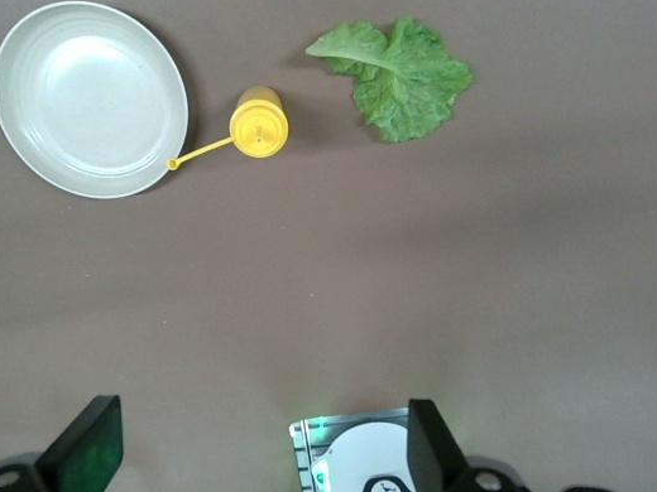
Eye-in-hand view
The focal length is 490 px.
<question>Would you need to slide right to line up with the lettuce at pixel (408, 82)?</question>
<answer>yep</answer>
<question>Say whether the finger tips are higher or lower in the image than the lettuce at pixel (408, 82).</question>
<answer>lower</answer>
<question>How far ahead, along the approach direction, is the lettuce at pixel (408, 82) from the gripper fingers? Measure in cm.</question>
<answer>around 36.0 cm</answer>
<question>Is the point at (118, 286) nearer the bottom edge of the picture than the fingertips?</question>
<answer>nope</answer>
